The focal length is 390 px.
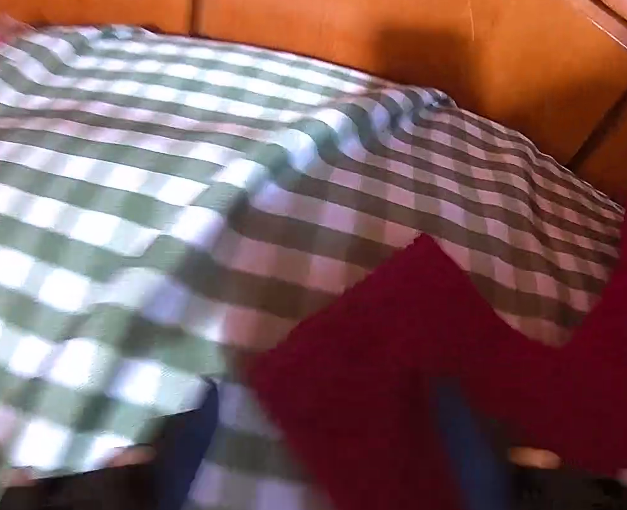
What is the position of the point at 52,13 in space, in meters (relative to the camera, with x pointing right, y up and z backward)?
(-0.249, 0.238, -0.259)

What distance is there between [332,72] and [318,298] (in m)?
0.17

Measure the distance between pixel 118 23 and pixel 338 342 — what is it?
333mm

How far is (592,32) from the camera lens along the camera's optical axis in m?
0.22

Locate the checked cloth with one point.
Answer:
[41, 239]

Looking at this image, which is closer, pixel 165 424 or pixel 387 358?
pixel 165 424

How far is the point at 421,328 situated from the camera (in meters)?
0.14

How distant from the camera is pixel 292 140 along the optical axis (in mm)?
174

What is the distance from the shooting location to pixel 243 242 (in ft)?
0.47

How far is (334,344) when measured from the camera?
0.442 ft

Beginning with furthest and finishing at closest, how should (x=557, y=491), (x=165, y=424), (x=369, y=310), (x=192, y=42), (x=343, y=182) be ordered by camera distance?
(x=192, y=42), (x=343, y=182), (x=369, y=310), (x=165, y=424), (x=557, y=491)

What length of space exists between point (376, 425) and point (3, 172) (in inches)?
7.61

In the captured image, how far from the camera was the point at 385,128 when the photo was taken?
217 mm

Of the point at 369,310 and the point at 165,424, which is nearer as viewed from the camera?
the point at 165,424

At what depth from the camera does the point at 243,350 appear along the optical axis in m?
0.12

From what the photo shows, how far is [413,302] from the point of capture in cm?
14.7

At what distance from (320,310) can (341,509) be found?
69 mm

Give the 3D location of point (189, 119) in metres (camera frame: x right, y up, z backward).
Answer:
(-0.064, 0.071, -0.187)
